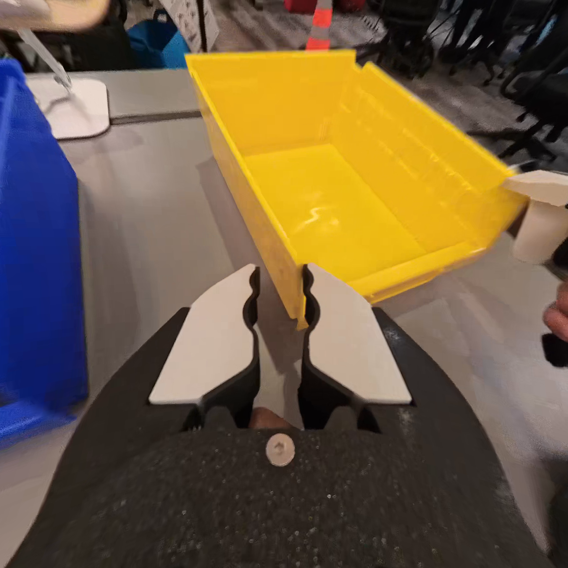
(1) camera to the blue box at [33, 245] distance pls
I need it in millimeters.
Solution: Around 153 mm.
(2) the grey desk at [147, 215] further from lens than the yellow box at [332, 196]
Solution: No
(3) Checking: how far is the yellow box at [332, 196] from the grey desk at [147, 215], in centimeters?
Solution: roughly 22.4 cm
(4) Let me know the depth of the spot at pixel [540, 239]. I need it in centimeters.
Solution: I'd say 17.1 cm.
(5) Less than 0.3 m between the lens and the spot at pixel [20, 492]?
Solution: Yes
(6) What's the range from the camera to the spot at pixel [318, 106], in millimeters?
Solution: About 330 mm.
